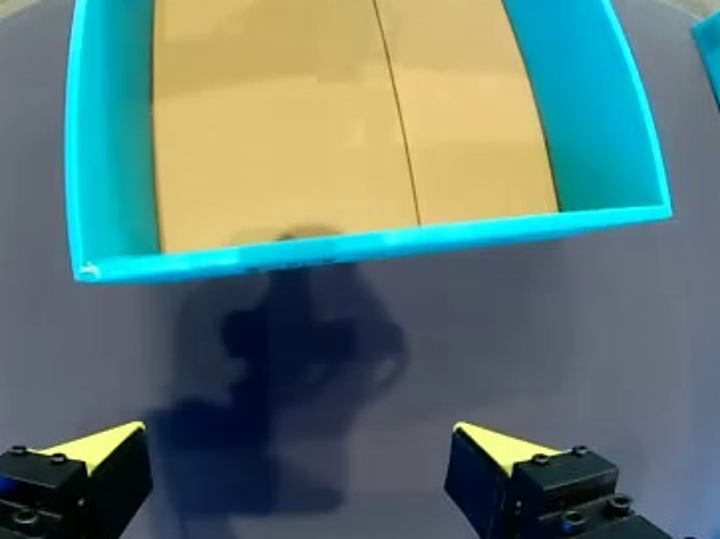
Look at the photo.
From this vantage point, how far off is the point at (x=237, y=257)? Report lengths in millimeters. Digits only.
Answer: 188
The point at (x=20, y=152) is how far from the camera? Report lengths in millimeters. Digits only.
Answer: 293
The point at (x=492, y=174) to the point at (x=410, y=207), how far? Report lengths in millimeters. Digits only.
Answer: 85
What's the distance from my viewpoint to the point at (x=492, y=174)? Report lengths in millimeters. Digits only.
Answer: 358
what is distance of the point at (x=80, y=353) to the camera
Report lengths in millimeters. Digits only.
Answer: 301
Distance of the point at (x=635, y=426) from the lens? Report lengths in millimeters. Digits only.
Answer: 392
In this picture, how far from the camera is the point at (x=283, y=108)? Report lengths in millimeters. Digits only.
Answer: 329
